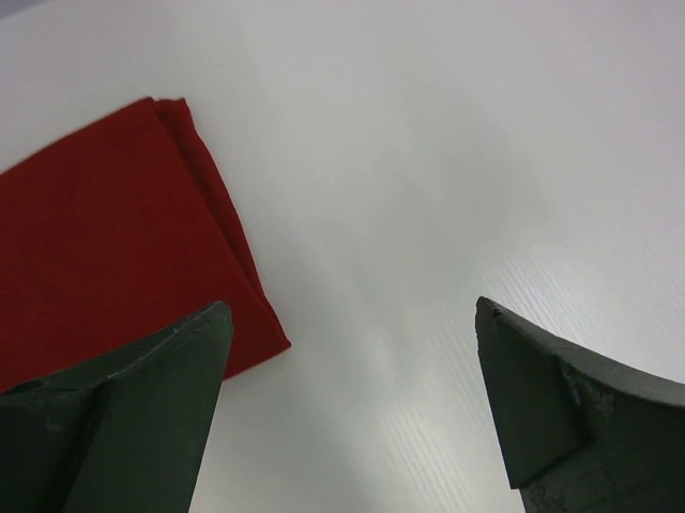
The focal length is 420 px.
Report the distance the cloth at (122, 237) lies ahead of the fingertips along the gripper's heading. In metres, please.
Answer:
0.123
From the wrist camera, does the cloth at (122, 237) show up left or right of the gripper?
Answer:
left
